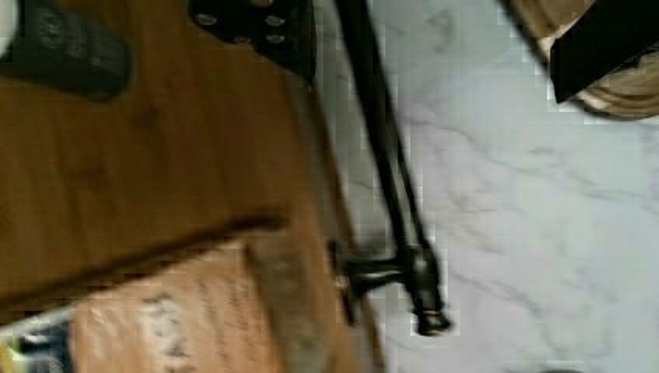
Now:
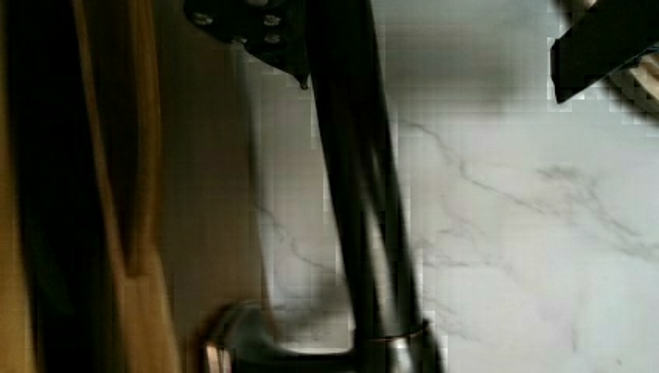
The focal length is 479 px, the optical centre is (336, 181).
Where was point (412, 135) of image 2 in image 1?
[451, 136]
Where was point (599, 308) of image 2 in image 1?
[573, 229]
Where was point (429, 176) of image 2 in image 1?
[466, 159]
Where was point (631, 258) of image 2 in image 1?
[591, 198]
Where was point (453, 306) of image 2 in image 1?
[486, 235]
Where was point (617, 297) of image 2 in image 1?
[584, 221]
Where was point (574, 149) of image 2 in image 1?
[551, 137]
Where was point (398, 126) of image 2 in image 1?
[445, 131]
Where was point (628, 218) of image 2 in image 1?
[587, 174]
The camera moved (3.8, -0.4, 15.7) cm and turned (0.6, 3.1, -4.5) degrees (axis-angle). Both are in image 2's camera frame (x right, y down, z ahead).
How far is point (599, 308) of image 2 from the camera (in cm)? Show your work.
Same point in image 1: (573, 229)
Lens distortion: small
With the camera's turn undone = (573, 229) rotated by (-0.6, -3.1, 4.5) degrees = (537, 250)
Disparity in x = 537 - 599 = -62 px
Pixels from centre = 537 - 336 = 201 px
Depth = (focal length * move right - pixels from centre * move ahead) / disparity = (479 * 3.8 - 201 * 15.7) / (-62) = (1820.2 - 3155.7) / (-62) = -1335.5 / (-62) = 21.5 cm
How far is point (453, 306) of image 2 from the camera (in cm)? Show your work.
Same point in image 1: (486, 235)
Lens distortion: small
With the camera's turn undone = (486, 235) rotated by (-0.6, -3.1, 4.5) degrees = (453, 250)
Disparity in y = 250 - 306 = -56 px
Pixels from centre = 250 - 181 = 69 px
Depth = (focal length * move down - pixels from centre * move ahead) / disparity = (479 * (-0.4) - 69 * 15.7) / (-56) = (-191.6 - 1083.3) / (-56) = -1274.9 / (-56) = 22.8 cm
